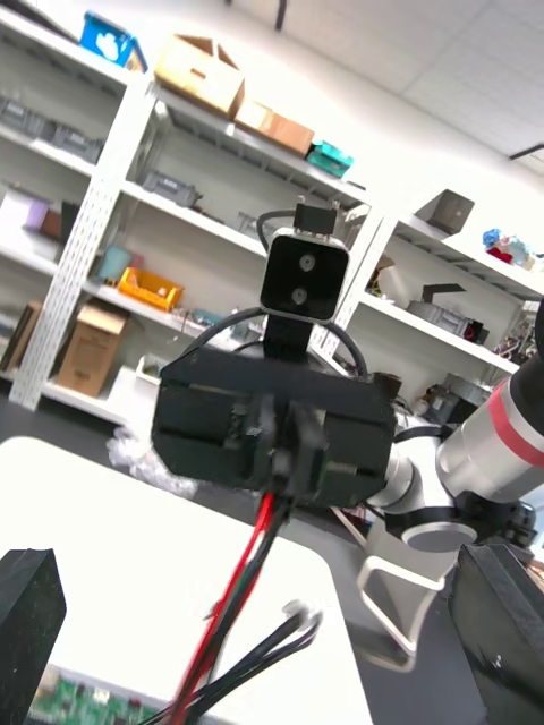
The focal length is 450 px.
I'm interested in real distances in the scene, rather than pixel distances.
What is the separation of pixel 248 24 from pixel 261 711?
3233mm

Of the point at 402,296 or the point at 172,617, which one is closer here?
the point at 172,617

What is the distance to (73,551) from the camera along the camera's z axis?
686mm

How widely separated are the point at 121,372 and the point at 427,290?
1936mm

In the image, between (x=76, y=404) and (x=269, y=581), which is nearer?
(x=269, y=581)

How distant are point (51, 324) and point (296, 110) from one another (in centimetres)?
196.2

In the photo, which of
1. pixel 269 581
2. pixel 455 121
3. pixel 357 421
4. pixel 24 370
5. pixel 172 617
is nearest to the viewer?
pixel 357 421

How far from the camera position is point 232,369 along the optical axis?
21.5 centimetres

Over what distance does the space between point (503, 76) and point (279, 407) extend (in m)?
2.893

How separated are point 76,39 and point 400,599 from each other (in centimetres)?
295.1

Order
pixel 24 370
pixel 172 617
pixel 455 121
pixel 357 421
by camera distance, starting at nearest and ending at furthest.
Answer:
pixel 357 421 → pixel 172 617 → pixel 24 370 → pixel 455 121

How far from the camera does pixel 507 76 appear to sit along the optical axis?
2319mm

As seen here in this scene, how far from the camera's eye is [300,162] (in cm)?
232.5

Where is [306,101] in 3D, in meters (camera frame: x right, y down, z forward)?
(0.241, -1.632, 2.770)

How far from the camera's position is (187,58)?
2138mm

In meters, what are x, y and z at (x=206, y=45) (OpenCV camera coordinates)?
(-0.301, -1.547, 2.156)

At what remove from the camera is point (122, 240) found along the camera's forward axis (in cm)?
276.3

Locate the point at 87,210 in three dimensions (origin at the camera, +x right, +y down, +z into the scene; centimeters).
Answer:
(-93.6, -78.4, 229.5)

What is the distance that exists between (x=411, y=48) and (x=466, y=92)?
427 millimetres

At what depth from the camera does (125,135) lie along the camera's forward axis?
2.250 m

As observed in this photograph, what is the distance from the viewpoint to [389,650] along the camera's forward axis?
1159 millimetres

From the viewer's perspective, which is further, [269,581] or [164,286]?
[164,286]

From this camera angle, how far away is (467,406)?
277.3 centimetres
